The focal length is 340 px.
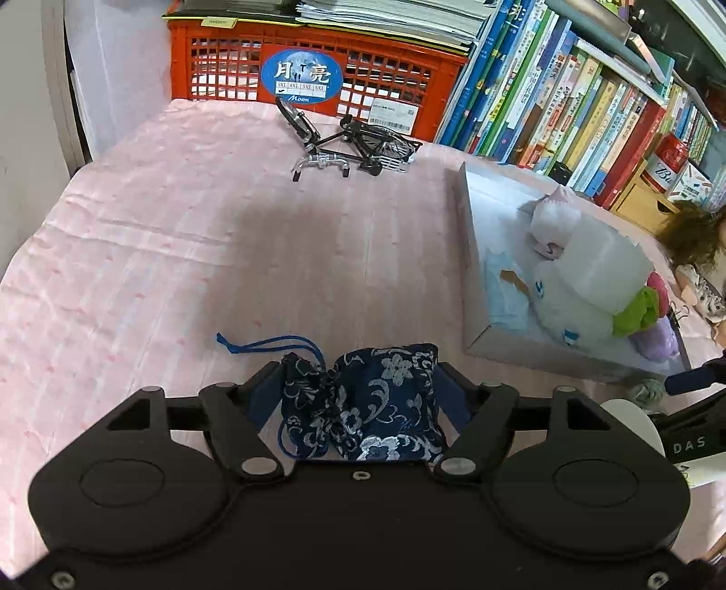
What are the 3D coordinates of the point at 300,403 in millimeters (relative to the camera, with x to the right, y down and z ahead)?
(-31, 60, 163)

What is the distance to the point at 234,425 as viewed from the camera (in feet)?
0.243

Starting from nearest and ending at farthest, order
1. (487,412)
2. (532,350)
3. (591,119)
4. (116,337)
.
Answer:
(487,412)
(116,337)
(532,350)
(591,119)

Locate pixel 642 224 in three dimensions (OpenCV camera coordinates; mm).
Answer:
(553, -120, 488)

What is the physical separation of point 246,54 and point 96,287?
1.104 ft

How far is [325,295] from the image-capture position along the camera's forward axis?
23.5cm

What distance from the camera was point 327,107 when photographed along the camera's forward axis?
0.399m

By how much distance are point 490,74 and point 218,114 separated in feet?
1.183

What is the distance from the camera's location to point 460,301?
0.851ft

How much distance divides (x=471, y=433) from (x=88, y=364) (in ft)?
0.709

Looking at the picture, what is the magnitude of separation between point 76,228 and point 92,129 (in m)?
0.135

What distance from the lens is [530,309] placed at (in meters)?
0.260

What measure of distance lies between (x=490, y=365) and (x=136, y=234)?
0.955 feet

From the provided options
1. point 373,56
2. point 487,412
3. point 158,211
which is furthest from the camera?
point 373,56

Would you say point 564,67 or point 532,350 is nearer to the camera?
point 532,350

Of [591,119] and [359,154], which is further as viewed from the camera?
[591,119]

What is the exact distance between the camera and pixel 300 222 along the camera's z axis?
0.907ft

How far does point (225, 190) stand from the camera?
0.282 m

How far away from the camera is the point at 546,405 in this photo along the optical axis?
8.3 centimetres

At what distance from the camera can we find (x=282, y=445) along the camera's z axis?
165 mm

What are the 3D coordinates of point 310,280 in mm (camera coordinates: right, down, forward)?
(-36, -4, 240)

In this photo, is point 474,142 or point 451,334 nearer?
point 451,334

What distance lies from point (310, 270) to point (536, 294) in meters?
0.185
